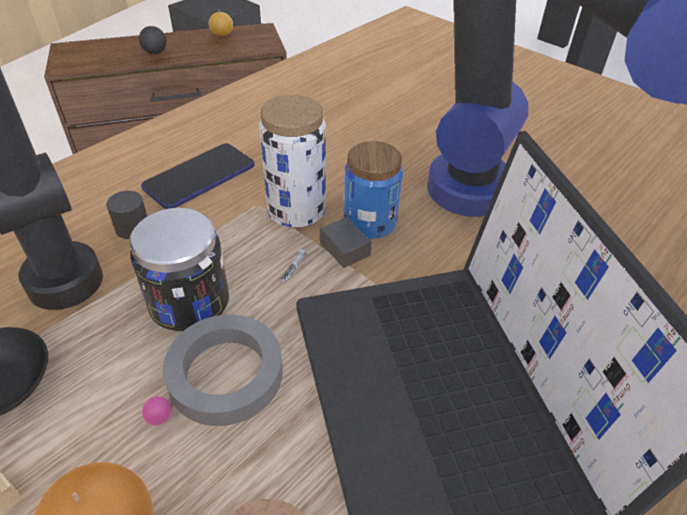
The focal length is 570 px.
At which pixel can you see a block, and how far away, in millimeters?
(345,242), 671 millimeters

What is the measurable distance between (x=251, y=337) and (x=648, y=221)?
0.54 metres

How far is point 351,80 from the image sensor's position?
100.6cm

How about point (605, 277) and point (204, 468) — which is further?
point (204, 468)

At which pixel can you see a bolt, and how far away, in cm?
[294,265], 66.5 cm

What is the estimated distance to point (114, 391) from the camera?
0.55 m

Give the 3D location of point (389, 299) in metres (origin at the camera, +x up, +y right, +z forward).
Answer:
(-0.046, 0.050, 0.628)

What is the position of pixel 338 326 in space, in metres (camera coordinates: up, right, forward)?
(-0.073, -0.005, 0.600)

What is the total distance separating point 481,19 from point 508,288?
28.5cm

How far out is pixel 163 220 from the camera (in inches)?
22.55

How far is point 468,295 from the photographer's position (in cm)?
63.4

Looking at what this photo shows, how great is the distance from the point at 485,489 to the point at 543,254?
20.9cm

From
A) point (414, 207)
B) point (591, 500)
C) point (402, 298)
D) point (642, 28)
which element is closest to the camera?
point (642, 28)

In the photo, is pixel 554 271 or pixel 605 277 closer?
pixel 605 277

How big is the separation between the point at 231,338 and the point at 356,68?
63.5cm

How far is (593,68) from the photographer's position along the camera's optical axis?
1.99 meters

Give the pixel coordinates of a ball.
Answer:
[156, 411]

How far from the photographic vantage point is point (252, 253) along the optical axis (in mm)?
691

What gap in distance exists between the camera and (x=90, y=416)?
53.5 centimetres

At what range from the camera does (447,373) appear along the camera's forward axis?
561 millimetres
